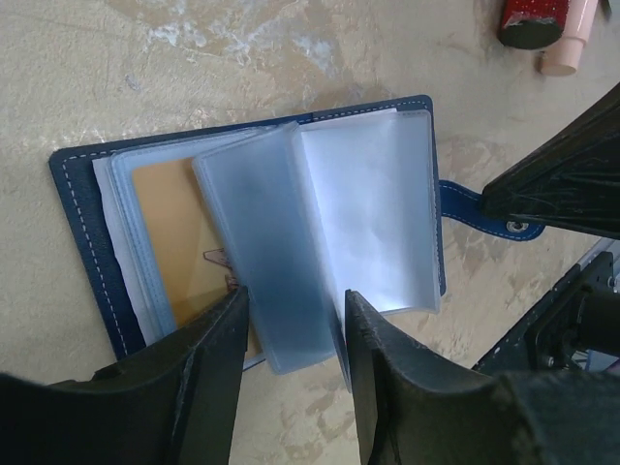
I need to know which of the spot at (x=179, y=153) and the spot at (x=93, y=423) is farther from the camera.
the spot at (x=179, y=153)
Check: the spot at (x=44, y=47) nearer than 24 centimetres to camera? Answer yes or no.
yes
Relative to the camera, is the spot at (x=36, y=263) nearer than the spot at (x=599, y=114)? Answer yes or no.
yes
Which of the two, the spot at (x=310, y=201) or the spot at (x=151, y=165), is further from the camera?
the spot at (x=310, y=201)
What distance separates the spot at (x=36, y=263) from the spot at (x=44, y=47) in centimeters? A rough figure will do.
around 7 centimetres
